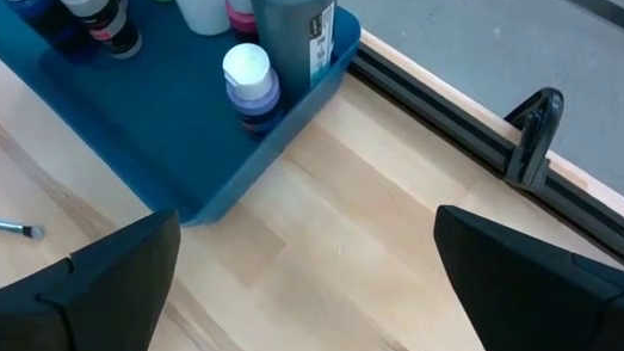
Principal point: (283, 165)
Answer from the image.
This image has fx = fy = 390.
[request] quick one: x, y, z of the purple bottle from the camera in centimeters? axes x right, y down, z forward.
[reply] (-1.7, -4.9, 22.0)
